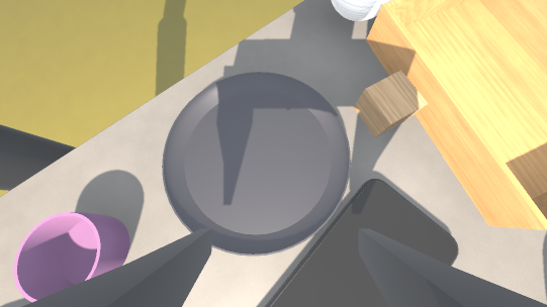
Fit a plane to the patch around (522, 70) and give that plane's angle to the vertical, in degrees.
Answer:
90°.
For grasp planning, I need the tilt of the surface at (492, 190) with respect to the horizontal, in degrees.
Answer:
90°.
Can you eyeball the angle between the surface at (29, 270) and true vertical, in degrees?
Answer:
2°.
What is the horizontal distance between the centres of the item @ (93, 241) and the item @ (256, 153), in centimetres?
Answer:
12.9cm.
